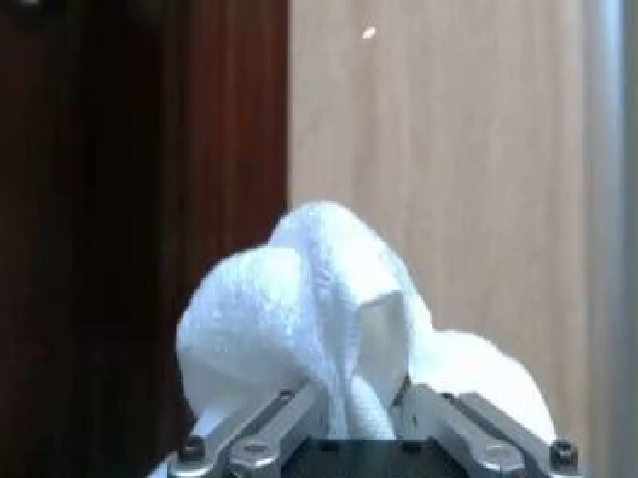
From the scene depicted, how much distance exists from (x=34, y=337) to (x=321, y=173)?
0.210 meters

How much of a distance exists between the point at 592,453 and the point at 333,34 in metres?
0.510

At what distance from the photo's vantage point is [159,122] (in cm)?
34.4

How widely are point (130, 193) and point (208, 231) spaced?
6.8 centimetres

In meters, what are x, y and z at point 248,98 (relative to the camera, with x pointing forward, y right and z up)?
(0.339, -0.044, 0.066)

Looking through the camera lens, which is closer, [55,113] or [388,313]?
[388,313]

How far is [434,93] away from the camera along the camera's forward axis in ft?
1.600

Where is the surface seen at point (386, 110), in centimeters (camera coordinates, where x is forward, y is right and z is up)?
(44.8, 5.4, 8.0)

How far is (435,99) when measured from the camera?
49.0 centimetres

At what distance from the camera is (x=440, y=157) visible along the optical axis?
494 mm

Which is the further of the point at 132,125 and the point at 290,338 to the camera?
the point at 132,125

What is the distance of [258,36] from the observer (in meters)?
0.342

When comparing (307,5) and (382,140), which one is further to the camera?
(382,140)

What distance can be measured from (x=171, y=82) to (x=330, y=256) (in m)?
0.188

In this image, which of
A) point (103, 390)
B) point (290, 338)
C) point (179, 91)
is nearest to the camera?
point (290, 338)

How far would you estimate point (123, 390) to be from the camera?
35.5cm

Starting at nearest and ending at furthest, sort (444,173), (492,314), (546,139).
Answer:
(444,173) → (492,314) → (546,139)

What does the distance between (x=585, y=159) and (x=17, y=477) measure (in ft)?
2.132

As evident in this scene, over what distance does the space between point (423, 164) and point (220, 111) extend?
0.695 ft

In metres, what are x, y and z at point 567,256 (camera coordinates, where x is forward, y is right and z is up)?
(0.664, 0.299, -0.016)

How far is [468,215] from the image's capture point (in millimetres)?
524

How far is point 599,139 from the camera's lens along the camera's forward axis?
68.1 centimetres

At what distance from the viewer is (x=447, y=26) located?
500mm
